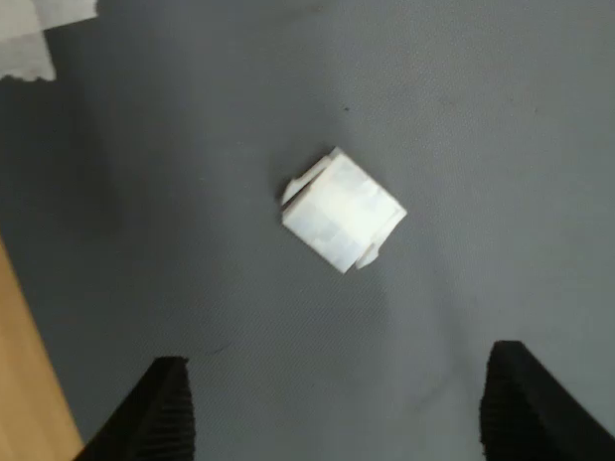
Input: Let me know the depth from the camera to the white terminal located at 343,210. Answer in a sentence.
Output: I'd estimate 6.3 in.
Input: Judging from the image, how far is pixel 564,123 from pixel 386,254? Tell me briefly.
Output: ~2.4 in
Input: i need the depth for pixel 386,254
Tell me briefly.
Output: Depth: 7.0 in.
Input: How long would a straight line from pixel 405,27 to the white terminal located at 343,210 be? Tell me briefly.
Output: Looks like 2.0 in.
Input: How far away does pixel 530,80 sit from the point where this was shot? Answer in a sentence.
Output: It's roughly 6.6 in from the lens.
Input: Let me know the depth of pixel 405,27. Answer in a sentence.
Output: It's roughly 6.3 in from the lens.
